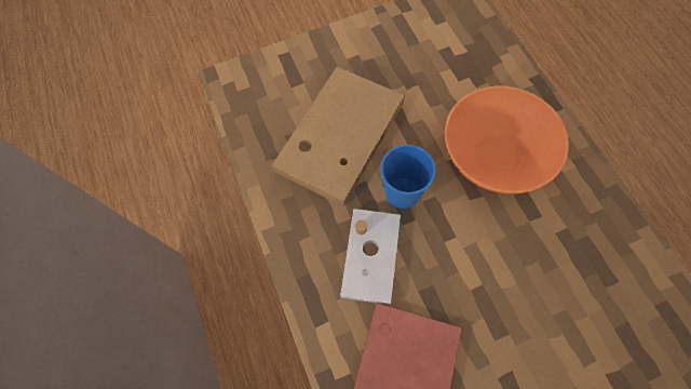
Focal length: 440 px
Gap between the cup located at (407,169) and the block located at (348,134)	38 mm
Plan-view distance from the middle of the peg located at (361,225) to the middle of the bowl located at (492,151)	239 mm
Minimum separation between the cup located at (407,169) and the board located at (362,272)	13 mm
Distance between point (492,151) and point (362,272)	275 mm
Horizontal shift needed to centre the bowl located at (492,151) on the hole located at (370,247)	244 mm
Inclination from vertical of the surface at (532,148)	53 degrees
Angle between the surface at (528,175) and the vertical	50 degrees
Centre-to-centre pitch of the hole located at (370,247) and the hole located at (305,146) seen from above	184 mm
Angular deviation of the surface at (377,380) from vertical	90 degrees
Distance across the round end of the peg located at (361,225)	16 mm
